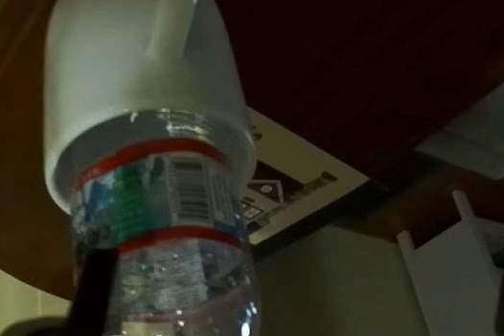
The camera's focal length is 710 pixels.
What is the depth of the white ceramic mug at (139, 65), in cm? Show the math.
Physical size ~ 7.5 cm
Opposite edges: (44, 79), (231, 52)
Size in pixels = sqrt((231 - 44)**2 + (79 - 52)**2) = 189 px
Distance from the camera = focal length * physical size / size in pixels = 710 * 7.5 / 189 = 28.2 cm
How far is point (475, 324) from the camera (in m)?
2.346
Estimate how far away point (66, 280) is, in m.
0.543
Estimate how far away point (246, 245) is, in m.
0.242
